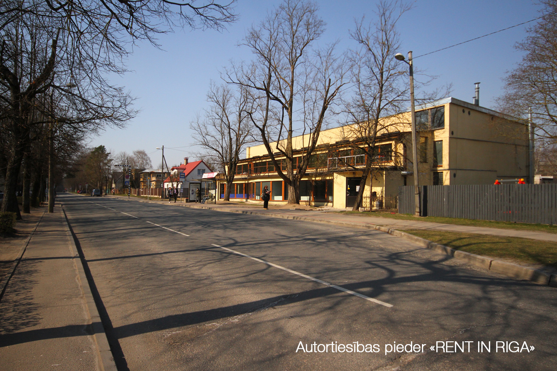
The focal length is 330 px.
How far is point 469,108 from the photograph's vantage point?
1051 inches

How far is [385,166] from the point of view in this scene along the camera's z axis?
75.9 feet

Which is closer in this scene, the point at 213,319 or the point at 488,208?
the point at 213,319

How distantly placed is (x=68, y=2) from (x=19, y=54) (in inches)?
123

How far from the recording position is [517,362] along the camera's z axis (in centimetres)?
338

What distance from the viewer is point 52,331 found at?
4.04 meters

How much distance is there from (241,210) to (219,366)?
22448mm

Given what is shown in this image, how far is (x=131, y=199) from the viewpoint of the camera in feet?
177

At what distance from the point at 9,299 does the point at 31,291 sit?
438mm

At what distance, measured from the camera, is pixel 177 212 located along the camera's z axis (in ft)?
79.4

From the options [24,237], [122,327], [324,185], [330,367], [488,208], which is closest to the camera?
[330,367]

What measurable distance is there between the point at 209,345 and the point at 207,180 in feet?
164

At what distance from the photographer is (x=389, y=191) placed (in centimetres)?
2539

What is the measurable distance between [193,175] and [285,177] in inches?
1903

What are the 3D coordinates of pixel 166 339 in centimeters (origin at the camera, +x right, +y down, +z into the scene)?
(-133, 183, 394)

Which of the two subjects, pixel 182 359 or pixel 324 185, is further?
pixel 324 185

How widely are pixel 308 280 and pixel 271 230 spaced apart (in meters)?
7.10

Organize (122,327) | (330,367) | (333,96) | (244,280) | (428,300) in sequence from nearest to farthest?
1. (330,367)
2. (122,327)
3. (428,300)
4. (244,280)
5. (333,96)

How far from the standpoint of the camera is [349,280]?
618cm

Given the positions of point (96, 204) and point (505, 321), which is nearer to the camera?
point (505, 321)

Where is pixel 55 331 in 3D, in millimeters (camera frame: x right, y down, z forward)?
(-2710, 1774, 4047)

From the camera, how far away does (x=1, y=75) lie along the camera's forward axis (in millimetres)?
9141

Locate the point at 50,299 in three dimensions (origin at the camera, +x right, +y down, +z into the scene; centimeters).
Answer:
(-353, 177, 516)
